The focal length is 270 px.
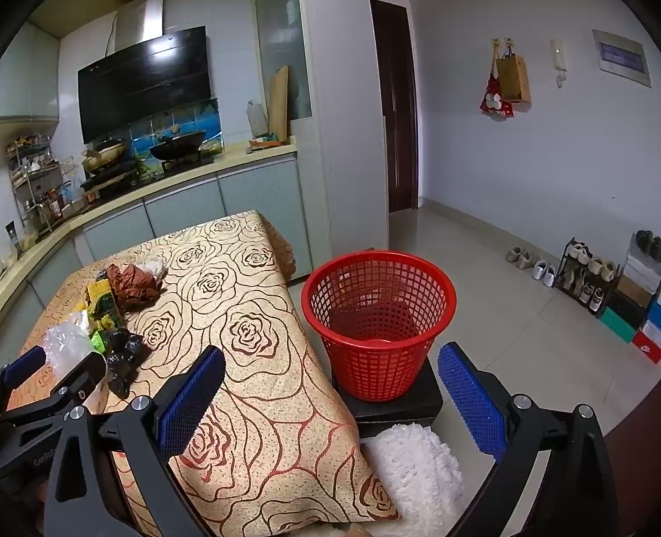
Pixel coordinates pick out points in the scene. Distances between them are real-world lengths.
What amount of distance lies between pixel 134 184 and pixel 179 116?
0.567m

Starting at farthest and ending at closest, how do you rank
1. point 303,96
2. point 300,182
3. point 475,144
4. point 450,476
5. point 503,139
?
point 475,144, point 503,139, point 300,182, point 303,96, point 450,476

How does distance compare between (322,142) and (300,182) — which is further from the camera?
(300,182)

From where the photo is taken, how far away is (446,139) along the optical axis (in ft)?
6.171

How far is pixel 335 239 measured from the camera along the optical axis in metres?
1.169

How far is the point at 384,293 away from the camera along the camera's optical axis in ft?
1.470

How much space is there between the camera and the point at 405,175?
223.6 cm

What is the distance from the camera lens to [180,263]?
459 millimetres

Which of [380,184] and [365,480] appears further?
[380,184]

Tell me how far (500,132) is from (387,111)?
926mm

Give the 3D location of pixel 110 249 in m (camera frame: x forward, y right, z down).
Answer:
(0.917, -1.026, -0.094)

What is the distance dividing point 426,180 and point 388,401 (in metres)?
2.341

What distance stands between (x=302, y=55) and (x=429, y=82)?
1535 millimetres

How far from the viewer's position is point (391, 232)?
2001mm

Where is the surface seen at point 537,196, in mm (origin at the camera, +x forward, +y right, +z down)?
(1339, 1396, -501)

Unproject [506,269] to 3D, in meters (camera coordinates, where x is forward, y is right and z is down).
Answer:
(1.435, 1.133, 0.001)

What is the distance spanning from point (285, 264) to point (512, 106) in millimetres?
1791

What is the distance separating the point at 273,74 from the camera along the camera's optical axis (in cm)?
113.2

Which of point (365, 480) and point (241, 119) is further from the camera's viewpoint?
point (241, 119)

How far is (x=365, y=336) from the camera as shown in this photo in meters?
0.493

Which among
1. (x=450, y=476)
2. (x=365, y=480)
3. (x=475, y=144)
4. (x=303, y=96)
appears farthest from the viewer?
(x=475, y=144)

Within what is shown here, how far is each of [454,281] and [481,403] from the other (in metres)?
1.489

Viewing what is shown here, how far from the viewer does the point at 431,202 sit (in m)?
2.333
